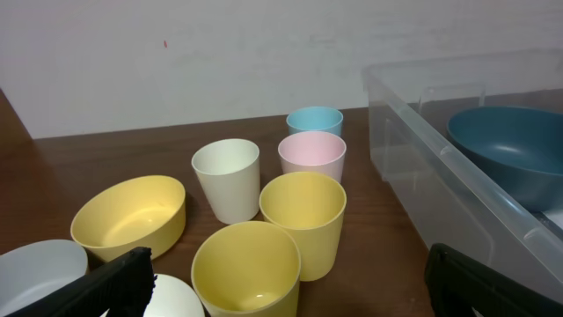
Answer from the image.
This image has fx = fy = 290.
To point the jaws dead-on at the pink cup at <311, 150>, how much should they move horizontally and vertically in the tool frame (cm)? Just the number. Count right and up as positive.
(3.5, -7.5)
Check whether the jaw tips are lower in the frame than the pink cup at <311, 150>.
yes
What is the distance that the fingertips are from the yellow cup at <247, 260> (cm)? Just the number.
15.9
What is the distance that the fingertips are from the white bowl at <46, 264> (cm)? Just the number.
31.9
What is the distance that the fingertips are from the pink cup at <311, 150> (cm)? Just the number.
26.7
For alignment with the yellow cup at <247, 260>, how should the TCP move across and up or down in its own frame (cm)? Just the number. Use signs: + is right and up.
(-3.0, -11.1)
